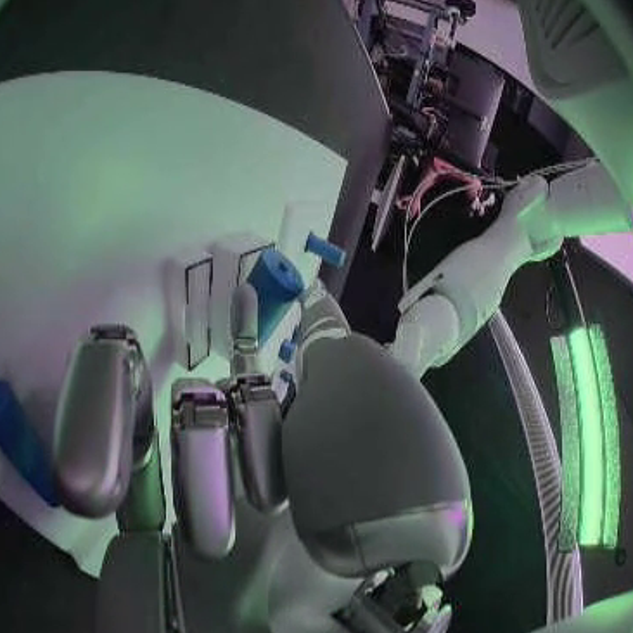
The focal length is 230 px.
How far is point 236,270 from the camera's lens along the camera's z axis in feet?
0.430

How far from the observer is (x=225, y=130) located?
0.105 m

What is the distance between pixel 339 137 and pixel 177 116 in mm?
219

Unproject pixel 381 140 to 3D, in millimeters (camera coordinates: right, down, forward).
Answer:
(149, -314, 465)

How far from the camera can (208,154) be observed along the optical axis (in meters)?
0.100

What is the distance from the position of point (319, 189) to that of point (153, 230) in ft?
0.645

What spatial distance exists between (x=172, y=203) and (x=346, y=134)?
9.79 inches

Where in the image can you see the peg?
(281, 275)

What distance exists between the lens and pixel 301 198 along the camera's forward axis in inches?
8.50

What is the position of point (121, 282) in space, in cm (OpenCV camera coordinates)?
(-8.2, -1.4, 7.7)

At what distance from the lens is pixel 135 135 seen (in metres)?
0.063

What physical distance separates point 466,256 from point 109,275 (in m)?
0.440

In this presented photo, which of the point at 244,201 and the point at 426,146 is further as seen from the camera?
the point at 426,146

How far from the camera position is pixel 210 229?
0.397ft

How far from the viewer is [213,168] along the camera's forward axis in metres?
0.107

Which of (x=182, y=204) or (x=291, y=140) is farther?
(x=291, y=140)

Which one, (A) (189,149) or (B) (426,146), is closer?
(A) (189,149)

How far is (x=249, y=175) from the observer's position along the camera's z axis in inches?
5.38
